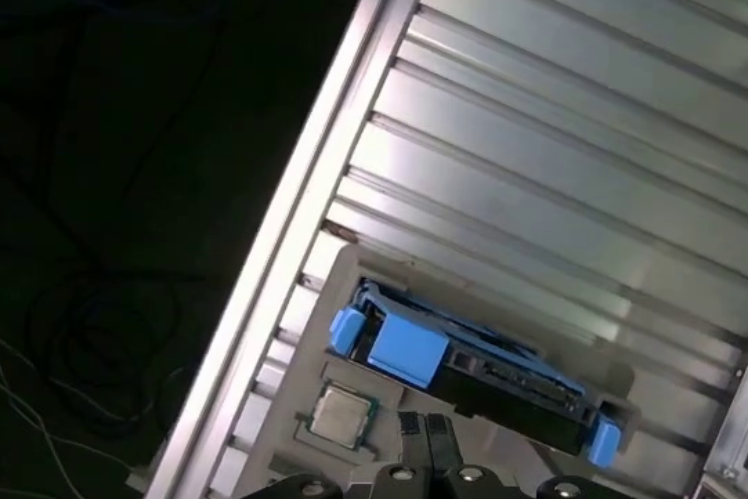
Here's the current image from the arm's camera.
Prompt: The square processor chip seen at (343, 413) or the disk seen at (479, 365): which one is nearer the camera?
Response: the disk

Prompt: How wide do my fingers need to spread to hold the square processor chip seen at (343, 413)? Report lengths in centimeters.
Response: ~3.4 centimeters

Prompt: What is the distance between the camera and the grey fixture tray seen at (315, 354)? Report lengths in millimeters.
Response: ~358 millimeters

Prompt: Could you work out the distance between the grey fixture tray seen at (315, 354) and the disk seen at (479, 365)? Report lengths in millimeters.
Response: ~167 millimeters

